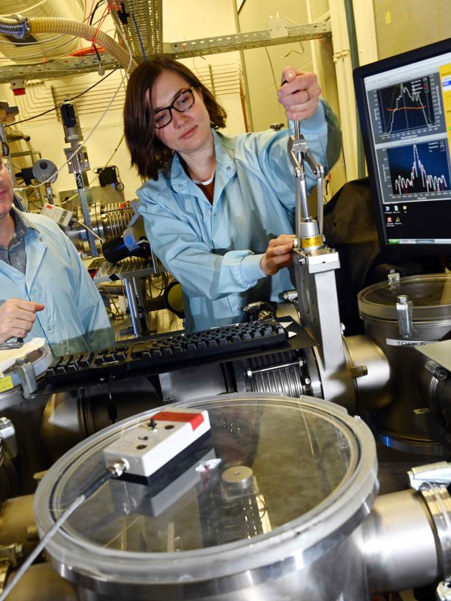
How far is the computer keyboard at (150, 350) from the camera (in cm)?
91.9
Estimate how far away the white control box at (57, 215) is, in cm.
234.0
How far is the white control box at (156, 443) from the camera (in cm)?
60.4
